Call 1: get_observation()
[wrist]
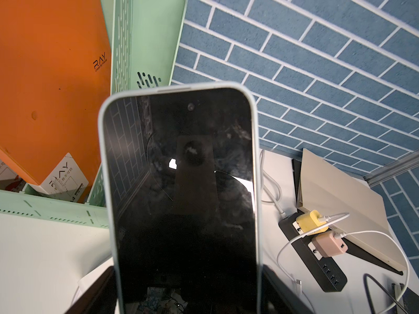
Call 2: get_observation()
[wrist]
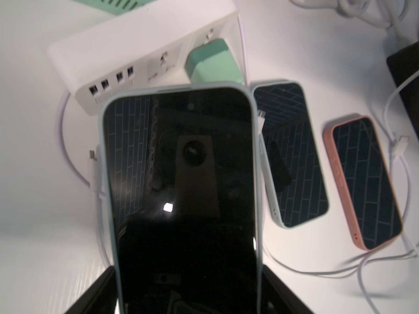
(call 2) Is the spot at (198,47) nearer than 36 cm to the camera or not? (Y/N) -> Y
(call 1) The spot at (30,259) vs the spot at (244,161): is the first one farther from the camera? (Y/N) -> Y
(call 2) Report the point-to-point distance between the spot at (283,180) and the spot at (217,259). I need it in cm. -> roughly 14.3 cm
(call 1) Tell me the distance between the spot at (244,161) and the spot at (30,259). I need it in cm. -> Best guess: 35.3 cm.
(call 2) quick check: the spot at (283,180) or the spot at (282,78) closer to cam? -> Should be the spot at (283,180).
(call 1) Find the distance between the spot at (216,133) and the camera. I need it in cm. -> Roughly 7.5 cm.
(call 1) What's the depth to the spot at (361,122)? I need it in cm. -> Roughly 54.5 cm.
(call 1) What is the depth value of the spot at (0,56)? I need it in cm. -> Somewhere near 14.6 cm.
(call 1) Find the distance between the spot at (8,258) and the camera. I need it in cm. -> I'd say 21.7 cm.
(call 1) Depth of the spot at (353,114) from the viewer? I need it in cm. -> 52.6 cm, roughly.
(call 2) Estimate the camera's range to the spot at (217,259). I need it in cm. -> The depth is 7.9 cm.
